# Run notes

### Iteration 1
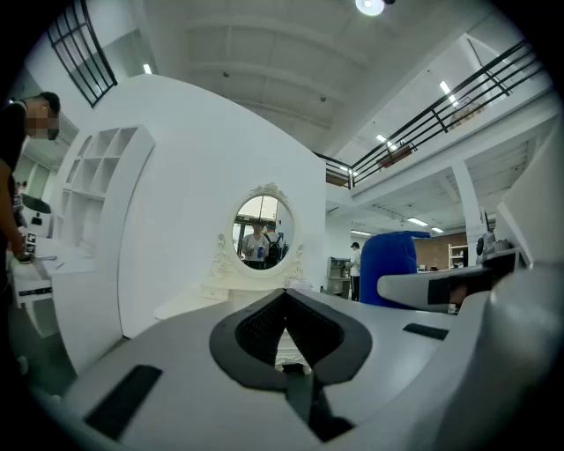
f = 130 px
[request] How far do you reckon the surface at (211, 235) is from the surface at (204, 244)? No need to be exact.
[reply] 76 mm
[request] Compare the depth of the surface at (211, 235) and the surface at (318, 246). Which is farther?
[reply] the surface at (318, 246)
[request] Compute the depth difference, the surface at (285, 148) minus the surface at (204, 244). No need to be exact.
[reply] 331 mm
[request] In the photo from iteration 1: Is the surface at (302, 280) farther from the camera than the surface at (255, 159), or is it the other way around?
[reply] the surface at (255, 159)
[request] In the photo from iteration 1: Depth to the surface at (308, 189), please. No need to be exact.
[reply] 1112 mm

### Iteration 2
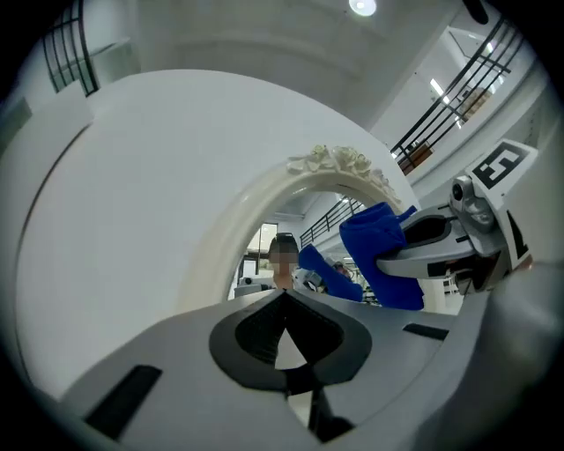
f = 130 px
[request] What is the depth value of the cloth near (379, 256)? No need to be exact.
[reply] 123 mm
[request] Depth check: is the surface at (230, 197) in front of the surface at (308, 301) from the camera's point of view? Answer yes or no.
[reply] no
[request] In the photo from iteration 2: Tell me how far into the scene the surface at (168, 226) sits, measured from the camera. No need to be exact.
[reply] 134 mm
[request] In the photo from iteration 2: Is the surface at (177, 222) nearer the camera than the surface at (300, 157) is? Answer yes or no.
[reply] yes
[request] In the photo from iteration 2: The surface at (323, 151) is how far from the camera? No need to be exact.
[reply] 229 mm
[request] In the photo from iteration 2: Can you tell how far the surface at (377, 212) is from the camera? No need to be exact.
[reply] 118 mm
